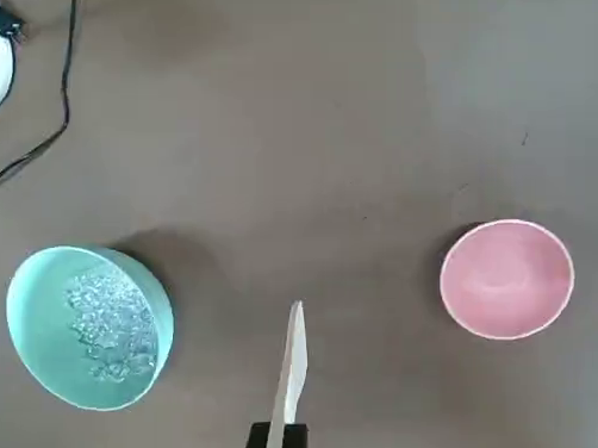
For a two-finger grasp, how wide is the pink bowl at pixel (509, 269)? I need it in centimeters. Digits only.
11.9
